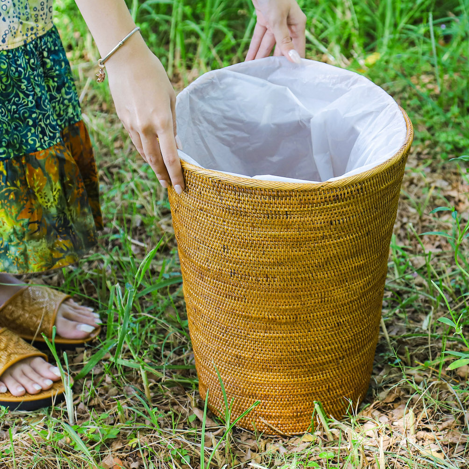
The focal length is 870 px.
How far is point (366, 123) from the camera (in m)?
1.025
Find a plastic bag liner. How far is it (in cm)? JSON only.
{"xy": [288, 122], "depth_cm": 111.2}
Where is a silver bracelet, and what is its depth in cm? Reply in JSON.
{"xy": [110, 54], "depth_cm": 85.9}
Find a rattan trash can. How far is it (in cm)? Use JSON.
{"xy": [286, 289], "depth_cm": 93.5}
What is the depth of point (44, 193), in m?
1.086
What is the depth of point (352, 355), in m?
1.015
